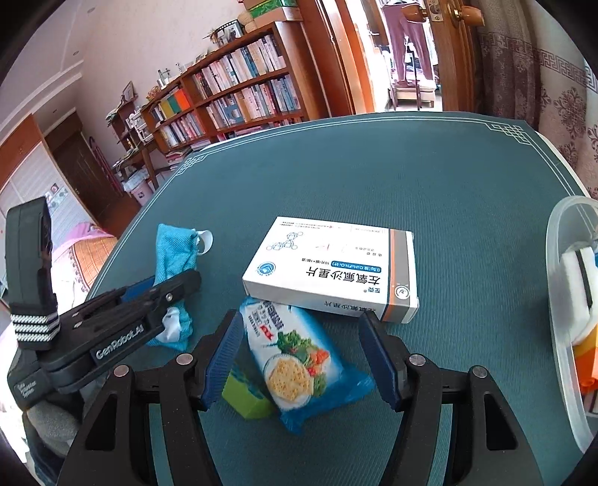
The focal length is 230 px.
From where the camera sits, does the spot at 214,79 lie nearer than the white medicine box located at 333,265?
No.
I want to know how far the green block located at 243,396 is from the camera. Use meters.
The depth is 0.104 meters.
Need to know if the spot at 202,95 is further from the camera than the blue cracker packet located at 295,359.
Yes.
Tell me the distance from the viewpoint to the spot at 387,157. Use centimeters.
It's 24.1 centimeters away.
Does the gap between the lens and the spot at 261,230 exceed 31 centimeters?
No.
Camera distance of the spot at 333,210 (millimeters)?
I'd say 213 millimeters.
